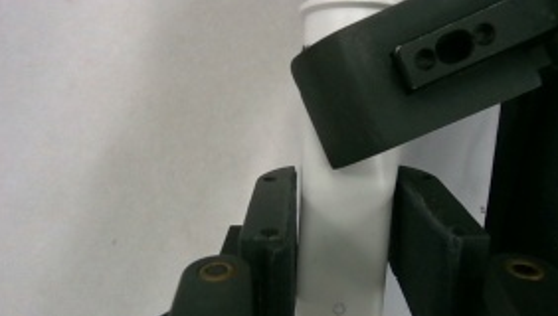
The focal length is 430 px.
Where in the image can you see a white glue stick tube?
(339,269)

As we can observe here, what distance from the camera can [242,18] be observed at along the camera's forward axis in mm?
179

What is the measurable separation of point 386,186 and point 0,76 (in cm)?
14.3

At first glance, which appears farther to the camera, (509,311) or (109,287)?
(109,287)

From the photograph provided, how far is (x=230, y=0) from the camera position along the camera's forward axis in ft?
0.589

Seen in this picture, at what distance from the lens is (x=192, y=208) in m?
0.160

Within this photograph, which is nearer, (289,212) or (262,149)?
(289,212)

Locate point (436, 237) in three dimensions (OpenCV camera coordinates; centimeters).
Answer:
(2.7, 1.4, 7.1)

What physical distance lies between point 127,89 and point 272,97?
2.14 inches

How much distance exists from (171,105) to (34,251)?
68 millimetres

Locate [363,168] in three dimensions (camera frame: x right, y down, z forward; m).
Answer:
(0.017, 0.002, 0.083)

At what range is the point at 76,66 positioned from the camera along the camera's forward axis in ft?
0.533

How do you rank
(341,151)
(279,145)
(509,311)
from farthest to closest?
1. (279,145)
2. (341,151)
3. (509,311)

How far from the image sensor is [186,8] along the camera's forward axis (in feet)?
0.575

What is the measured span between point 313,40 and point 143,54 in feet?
0.350

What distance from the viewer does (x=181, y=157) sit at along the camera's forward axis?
0.163 metres

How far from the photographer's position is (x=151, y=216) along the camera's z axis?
0.157 meters

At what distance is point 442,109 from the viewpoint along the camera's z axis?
0.074 meters
